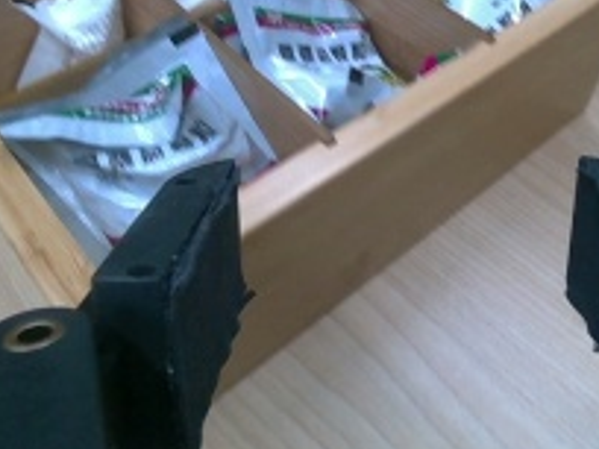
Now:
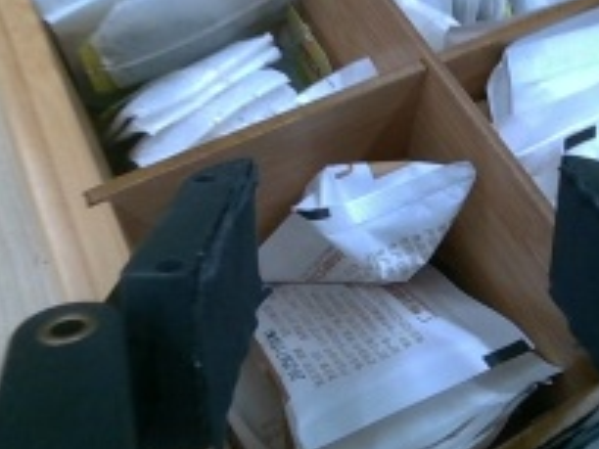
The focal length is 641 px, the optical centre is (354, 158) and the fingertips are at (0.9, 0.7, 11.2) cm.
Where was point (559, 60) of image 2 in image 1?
out of view
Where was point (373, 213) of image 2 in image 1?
[71, 18]
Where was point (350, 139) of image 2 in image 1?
out of view
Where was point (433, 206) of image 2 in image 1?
[100, 5]
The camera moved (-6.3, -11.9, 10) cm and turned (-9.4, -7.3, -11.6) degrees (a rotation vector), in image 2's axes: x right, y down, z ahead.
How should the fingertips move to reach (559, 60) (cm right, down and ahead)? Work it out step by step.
In image 1: out of view, so can't triangulate
Estimated depth ≈ 14.4 cm
Right of the camera = (x - centre x) × depth / focal length = (559 - 354) × 14.4 / 641 = 4.6 cm
Down from the camera = (y - centre y) × depth / focal length = (60 - 158) × 14.4 / 641 = -2.2 cm
Offset = (right, down, depth) - fingertips = (4.6, -2.2, 14.4) - (0.9, 0.7, 11.2) = (3.7, -2.9, 3.2) cm
If I closed now, would that point be between the fingertips? no
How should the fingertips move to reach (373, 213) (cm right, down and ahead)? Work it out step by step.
In image 1: (71, 18)
Lens distortion: small
With the camera's turn undone = (71, 18) rotated by (9.4, 7.3, 11.6) degrees = (195, -136)
Shift in y = -136 - 213 = -349 px
Pixels from centre = -136 - 158 = -294 px
Depth = (focal length × move down - pixels from centre × move ahead) / shift = (641 × (-11.9) - (-294) × 10) / (-349) = (-7627.9 - (-2940)) / (-349) = -4687.9 / (-349) = 13.4 cm
Right of the camera = (x - centre x) × depth / focal length = (373 - 354) × 13.4 / 641 = 0.4 cm
Down from the camera = (y - centre y) × depth / focal length = (213 - 158) × 13.4 / 641 = 1.1 cm
Offset = (right, down, depth) - fingertips = (0.4, 1.1, 13.4) - (0.9, 0.7, 11.2) = (-0.5, 0.4, 2.2) cm
If I closed now, would that point be between the fingertips? no
